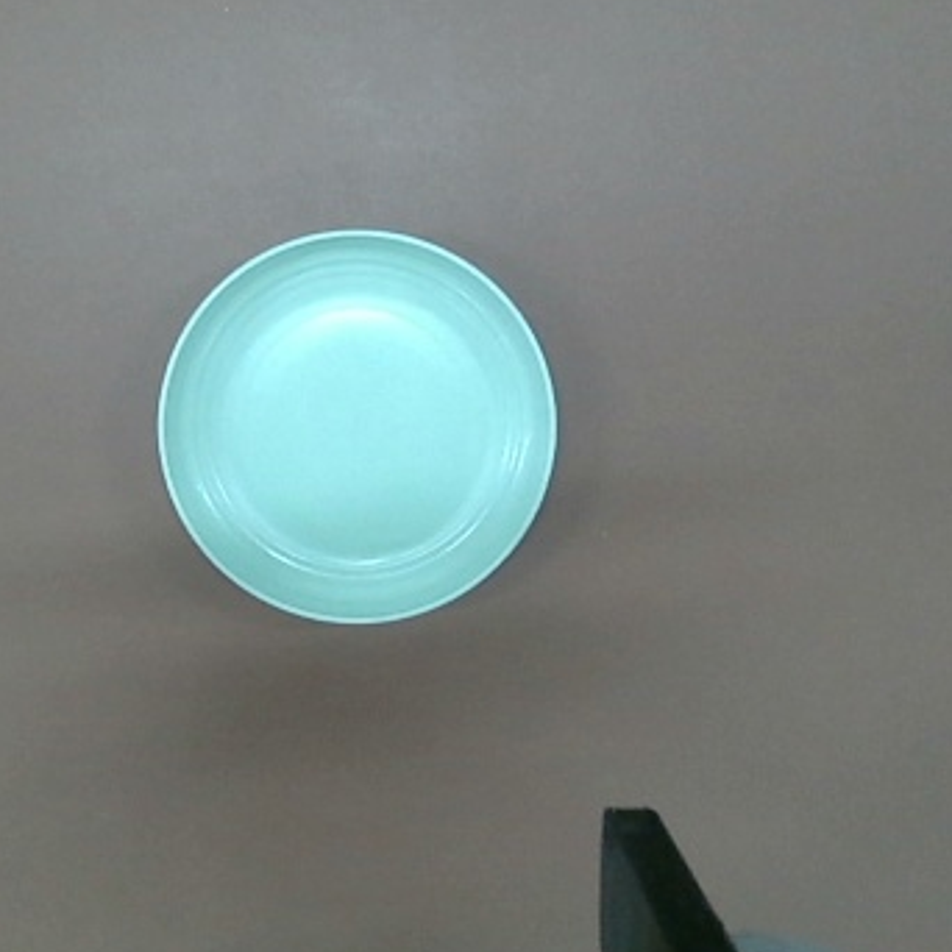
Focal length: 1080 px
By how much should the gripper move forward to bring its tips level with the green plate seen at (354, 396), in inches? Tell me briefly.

Around 15.5 in forward.

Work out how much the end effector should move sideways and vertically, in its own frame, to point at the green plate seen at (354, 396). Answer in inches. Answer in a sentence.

You'd move 0.4 in right and 1.7 in up.

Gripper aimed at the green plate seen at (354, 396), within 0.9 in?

No.

